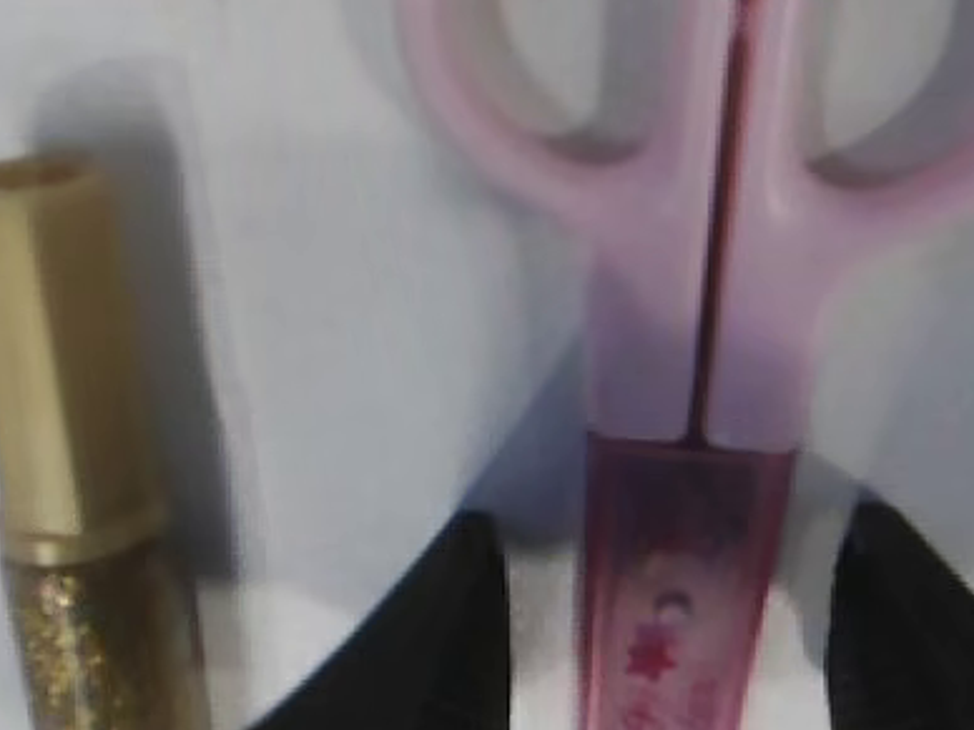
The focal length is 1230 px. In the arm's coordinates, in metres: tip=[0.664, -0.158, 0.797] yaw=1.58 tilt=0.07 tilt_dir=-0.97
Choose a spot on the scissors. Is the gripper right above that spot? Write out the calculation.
Scissors: pixel (696, 482)
Spot straight below the gripper: (661, 545)
Gap right in the picture ≈ 0.003 m
Gap up in the picture ≈ 0.013 m
Picture right, in the arm's axes = (cos(yaw), sin(yaw)) = (cos(1.58), sin(1.58)) = (-0.009, 1.000)
Picture up, in the arm's axes = (-sin(yaw), cos(yaw)) = (-1.000, -0.009)
Move = gap right × picture right + gap up × picture up = 0.003 × (-0.009, 1.000) + 0.013 × (-1.000, -0.009) = (-0.013, 0.003) m
New position = tip + move = (0.664, -0.158) + (-0.013, 0.003) = (0.651, -0.155) m
Distance to move = √((-0.013)² + 0.003²) = 0.013 m
Lined up (within 0.02 m)? 0.013 < 0.02, so yes
